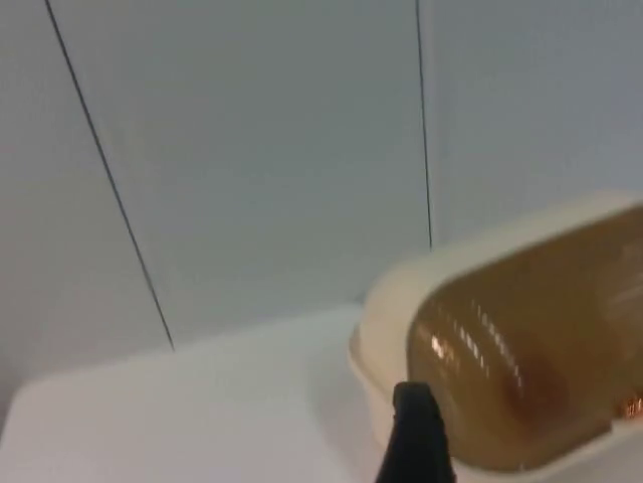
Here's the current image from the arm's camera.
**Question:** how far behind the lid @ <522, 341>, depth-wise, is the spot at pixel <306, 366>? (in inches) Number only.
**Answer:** 11.9

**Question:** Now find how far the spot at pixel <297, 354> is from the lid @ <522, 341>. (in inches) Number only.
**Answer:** 15.3

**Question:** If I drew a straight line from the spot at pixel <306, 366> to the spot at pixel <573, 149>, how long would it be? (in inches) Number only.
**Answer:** 18.8

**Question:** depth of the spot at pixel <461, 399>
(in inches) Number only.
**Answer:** 19.6

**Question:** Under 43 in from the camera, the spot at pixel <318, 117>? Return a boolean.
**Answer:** true

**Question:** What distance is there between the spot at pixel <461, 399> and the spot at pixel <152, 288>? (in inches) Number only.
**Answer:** 18.9

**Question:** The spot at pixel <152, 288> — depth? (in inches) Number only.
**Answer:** 32.6

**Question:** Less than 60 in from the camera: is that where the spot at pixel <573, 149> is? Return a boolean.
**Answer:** true

